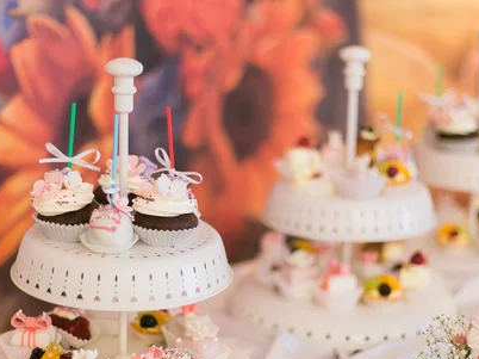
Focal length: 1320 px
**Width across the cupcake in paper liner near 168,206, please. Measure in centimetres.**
6.7 centimetres

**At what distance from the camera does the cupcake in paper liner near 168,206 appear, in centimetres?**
129.0 centimetres

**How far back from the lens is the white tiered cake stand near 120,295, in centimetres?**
126.1 centimetres

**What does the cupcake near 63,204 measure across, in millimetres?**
61 millimetres

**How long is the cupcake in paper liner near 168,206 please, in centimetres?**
9.5 centimetres

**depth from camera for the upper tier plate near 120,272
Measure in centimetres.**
126.4 centimetres

